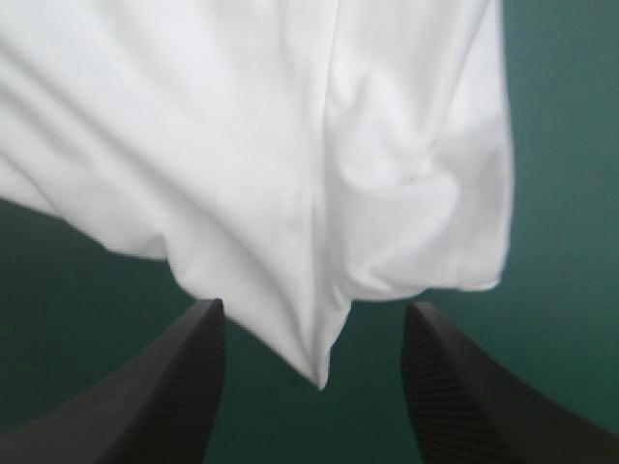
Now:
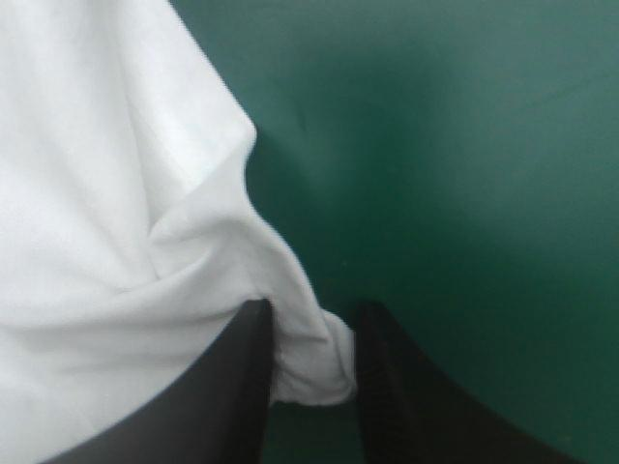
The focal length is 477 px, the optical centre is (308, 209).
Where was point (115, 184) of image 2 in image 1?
[421, 119]
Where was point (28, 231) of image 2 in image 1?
[366, 126]
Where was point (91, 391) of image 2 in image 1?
[343, 228]
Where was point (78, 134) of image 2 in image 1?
[418, 88]
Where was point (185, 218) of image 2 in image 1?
[452, 150]
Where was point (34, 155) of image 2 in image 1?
[387, 89]
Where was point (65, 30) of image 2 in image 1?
[442, 35]
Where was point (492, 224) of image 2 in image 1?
[606, 209]
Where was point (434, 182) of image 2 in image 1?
[587, 178]
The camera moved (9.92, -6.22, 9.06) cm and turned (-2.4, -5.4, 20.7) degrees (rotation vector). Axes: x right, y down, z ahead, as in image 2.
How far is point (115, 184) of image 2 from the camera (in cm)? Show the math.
Match in image 1: (421, 119)
Lens distortion: small
Corrected for the turn = (421, 119) rotated by (2.4, 5.4, -20.7) degrees = (426, 52)
Shift in x = 426 - 115 = 311 px
Pixels from centre = 426 - 308 = 118 px
Depth = (focal length * move right - pixels from centre * move ahead) / shift = (477 * 9.92 - 118 * 9.06) / 311 = (4731.84 - 1069.08) / 311 = 3662.76 / 311 = 11.8 cm
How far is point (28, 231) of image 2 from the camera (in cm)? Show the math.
Match in image 1: (366, 126)
Lens distortion: small
Corrected for the turn = (366, 126) rotated by (2.4, 5.4, -20.7) degrees = (374, 81)
Shift in x = 374 - 28 = 346 px
Pixels from centre = 374 - 308 = 66 px
Depth = (focal length * move right - pixels from centre * move ahead) / shift = (477 * 9.92 - 66 * 9.06) / 346 = (4731.84 - 597.96) / 346 = 4133.88 / 346 = 11.9 cm
